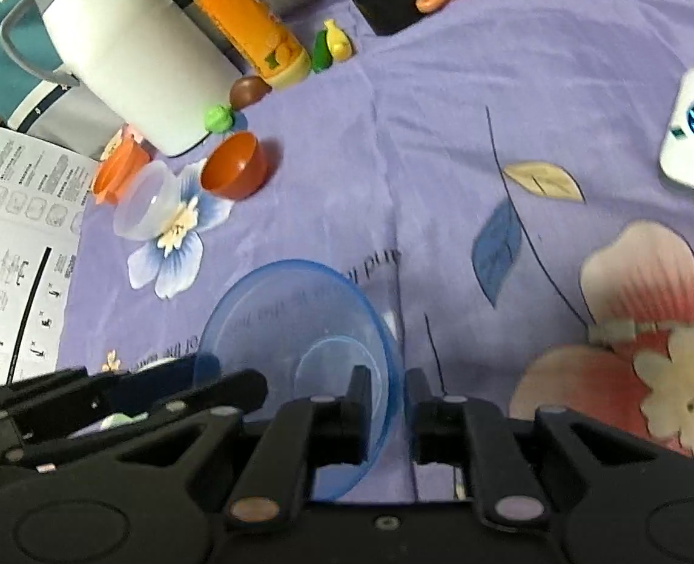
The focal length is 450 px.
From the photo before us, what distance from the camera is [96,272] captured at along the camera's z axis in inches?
20.19

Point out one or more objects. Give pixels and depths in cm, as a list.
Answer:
- blue bowl (297,317): 18.5 cm

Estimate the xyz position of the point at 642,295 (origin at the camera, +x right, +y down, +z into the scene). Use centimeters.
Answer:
(14.3, 0.8, 18.4)

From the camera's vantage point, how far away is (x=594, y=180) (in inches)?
8.71

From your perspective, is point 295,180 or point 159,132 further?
point 159,132

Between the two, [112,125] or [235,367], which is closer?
[235,367]

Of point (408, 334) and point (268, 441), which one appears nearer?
point (268, 441)

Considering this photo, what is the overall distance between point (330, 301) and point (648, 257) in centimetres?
15.9

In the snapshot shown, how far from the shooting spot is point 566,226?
220 mm

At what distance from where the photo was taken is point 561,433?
7.3cm

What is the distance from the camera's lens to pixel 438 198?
27.8 cm

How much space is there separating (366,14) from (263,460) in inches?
16.97

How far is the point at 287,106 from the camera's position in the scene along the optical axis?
0.42m

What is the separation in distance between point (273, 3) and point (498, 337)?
1.583ft

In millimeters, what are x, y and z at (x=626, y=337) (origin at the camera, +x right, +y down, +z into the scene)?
(131, 27, 181)

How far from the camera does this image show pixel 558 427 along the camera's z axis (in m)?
0.08

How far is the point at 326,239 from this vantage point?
31.6cm

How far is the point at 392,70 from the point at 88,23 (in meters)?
0.33
